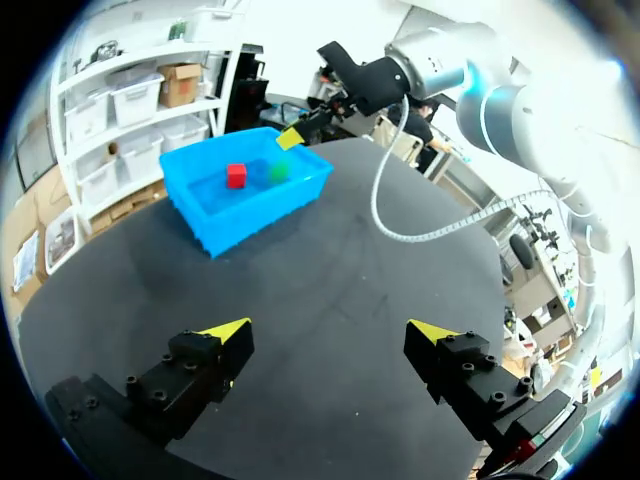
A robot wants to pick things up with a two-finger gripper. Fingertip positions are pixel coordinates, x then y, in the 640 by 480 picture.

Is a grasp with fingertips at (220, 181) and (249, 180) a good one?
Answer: Yes

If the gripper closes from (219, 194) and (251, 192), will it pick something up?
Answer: No

